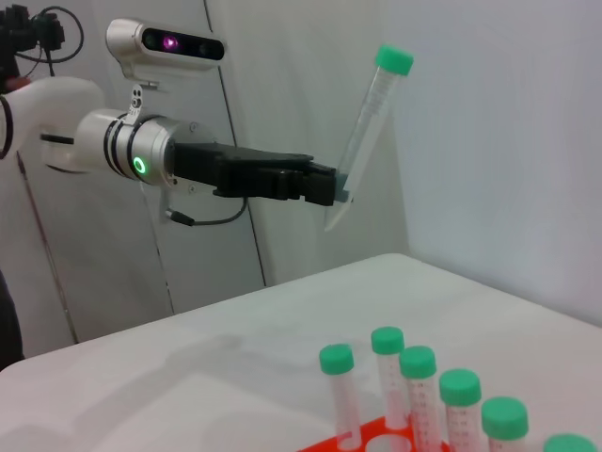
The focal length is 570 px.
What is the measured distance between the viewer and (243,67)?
1779mm

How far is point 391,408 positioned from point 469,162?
0.47m

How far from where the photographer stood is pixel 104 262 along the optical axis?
6.757ft

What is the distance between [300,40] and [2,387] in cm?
101.9

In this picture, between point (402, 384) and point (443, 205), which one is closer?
point (402, 384)

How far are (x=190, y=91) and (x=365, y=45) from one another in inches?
38.43

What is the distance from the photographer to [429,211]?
0.89 meters

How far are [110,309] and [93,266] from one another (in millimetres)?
174

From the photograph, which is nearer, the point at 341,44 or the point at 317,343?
the point at 317,343

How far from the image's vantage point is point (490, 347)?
0.63 m

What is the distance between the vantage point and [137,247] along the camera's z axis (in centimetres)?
208.3

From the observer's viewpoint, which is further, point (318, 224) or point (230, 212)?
point (230, 212)

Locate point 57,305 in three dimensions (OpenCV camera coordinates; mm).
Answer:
(-888, 277, 2046)

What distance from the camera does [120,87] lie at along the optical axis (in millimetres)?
1893

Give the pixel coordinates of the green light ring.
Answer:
(139,167)

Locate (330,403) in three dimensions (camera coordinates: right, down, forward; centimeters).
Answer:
(2.3, 17.3, 56.3)

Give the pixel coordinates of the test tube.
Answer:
[366,127]

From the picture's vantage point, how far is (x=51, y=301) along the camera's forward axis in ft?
6.68

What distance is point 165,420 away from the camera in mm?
577
